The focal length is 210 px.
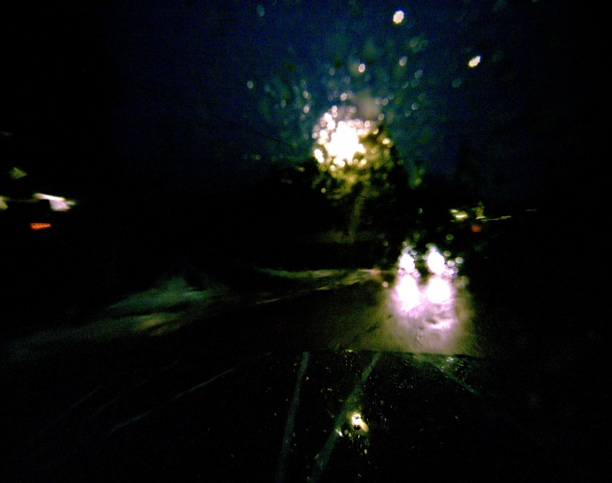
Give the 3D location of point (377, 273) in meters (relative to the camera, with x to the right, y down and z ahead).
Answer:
(3.24, 1.37, 9.82)

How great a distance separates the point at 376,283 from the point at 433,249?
14.4 feet

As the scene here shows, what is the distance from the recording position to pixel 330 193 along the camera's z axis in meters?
15.1

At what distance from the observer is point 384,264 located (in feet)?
48.1

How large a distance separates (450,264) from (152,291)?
12797mm

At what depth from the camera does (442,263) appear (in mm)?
10335

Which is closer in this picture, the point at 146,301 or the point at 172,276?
the point at 146,301

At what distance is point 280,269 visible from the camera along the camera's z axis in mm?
12924

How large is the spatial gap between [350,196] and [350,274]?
4.03 m

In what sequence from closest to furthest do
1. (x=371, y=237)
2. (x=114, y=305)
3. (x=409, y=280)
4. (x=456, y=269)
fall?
(x=114, y=305) → (x=409, y=280) → (x=456, y=269) → (x=371, y=237)

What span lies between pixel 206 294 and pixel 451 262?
1122 centimetres

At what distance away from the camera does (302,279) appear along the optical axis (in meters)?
9.65

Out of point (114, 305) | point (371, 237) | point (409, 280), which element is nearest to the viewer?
point (114, 305)

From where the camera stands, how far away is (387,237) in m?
15.0

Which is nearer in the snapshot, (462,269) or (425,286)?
(425,286)

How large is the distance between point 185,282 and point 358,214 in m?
9.85

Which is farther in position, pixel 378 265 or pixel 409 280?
pixel 378 265

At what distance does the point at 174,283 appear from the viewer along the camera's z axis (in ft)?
30.5

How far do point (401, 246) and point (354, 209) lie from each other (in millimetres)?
6363

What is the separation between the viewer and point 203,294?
24.9 ft

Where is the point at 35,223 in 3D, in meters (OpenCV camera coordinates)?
(-6.04, -0.46, 4.77)

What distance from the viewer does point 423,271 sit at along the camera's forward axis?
35.2 ft

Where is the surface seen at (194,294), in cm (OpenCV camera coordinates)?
(-402, 182, 770)
